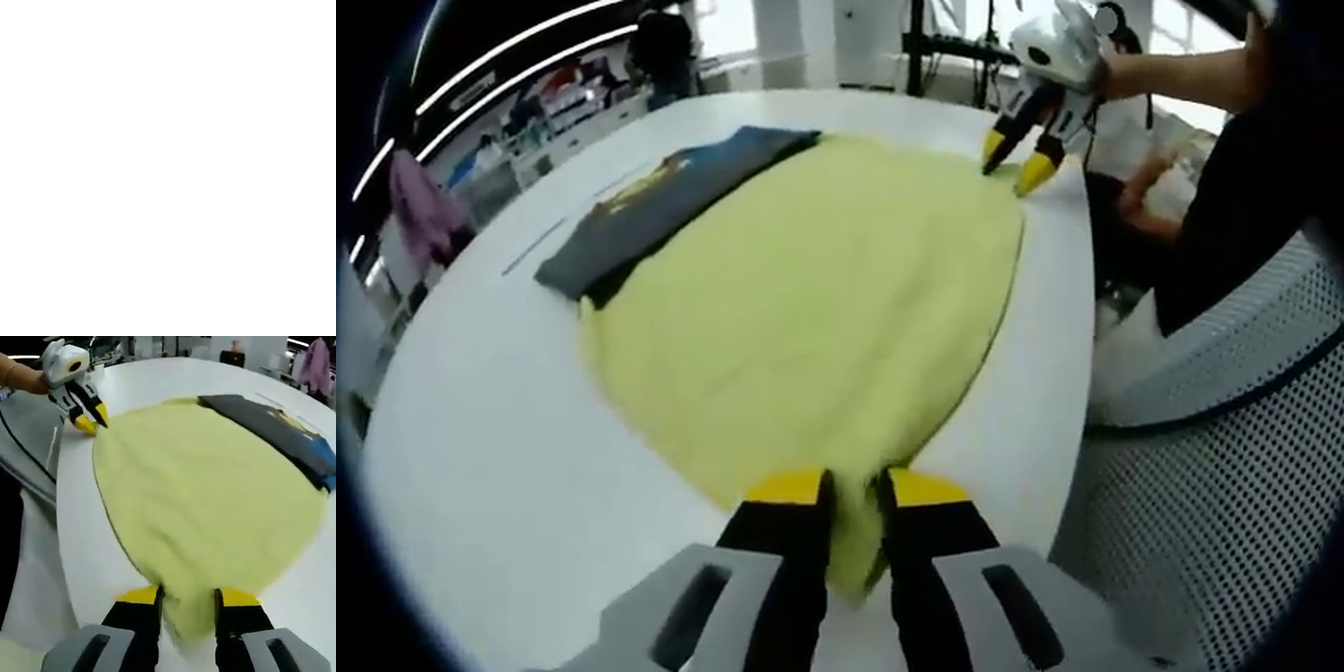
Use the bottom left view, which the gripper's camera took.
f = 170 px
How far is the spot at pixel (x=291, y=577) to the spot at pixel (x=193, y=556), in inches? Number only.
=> 3
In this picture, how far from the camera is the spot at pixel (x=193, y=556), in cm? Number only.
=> 13
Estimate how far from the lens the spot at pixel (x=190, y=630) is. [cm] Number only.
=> 9
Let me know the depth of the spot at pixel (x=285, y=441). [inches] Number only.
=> 9
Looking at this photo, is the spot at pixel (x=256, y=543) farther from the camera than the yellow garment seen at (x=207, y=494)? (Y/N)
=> N
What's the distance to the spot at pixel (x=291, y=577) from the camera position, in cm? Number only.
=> 10
